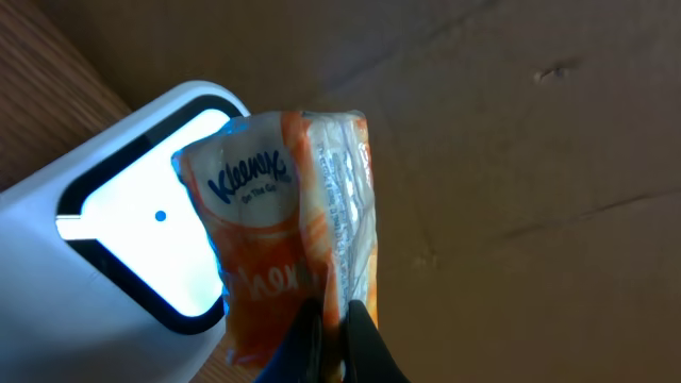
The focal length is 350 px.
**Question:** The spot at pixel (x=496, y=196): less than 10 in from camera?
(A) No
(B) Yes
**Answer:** B

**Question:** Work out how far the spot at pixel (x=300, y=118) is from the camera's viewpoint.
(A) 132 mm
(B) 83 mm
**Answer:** B

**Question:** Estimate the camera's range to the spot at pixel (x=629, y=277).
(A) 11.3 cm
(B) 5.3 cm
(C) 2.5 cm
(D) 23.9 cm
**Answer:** D

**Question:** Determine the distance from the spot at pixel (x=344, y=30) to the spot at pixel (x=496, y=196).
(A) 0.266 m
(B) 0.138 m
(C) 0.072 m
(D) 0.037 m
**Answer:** B

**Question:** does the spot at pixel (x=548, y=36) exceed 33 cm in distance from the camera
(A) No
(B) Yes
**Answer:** A

